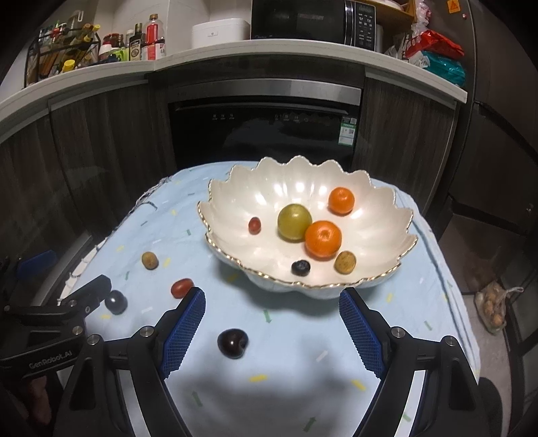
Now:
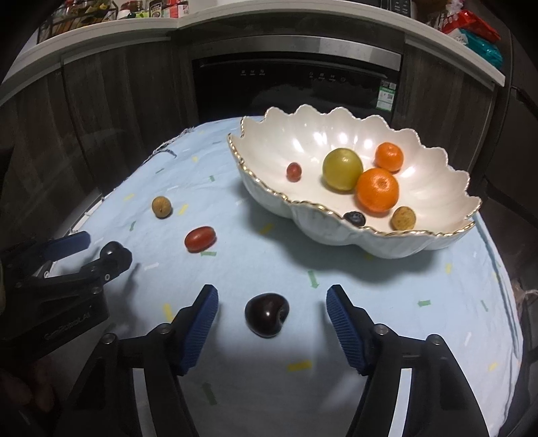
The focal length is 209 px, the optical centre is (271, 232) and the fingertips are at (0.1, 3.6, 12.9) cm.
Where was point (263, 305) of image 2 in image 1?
[229, 337]
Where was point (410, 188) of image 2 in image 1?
[358, 228]
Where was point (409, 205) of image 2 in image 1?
[351, 248]
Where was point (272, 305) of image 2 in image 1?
[235, 337]
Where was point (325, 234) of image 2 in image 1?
[268, 287]
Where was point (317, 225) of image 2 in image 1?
[261, 282]
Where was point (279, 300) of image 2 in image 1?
[241, 333]
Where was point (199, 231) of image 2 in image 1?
[181, 282]
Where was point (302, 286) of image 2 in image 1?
[259, 322]
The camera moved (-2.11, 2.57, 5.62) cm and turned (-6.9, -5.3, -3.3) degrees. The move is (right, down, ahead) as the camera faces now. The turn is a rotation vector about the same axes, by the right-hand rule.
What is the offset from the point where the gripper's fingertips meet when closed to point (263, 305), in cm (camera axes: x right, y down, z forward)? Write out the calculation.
Match in image 1: (229, 337)
Lens distortion: too large to triangulate
Estimated depth ≈ 12.0 cm
Right of the camera ≈ -0.5 cm
Down from the camera ≈ 4.4 cm
Offset = (right, down, depth) - fingertips = (-0.5, 4.4, 12.0) - (0.1, 3.6, 12.9) = (-0.6, 0.8, -0.9) cm
Between the fingers? yes
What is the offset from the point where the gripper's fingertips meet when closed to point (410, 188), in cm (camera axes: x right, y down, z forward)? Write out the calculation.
Match in image 1: (358, 228)
Lens distortion: too large to triangulate
Estimated depth ≈ 23.0 cm
Right of the camera ≈ 18.6 cm
Down from the camera ≈ -5.9 cm
Offset = (right, down, depth) - fingertips = (18.6, -5.9, 23.0) - (0.1, 3.6, 12.9) = (18.5, -9.5, 10.1) cm
Between the fingers? no
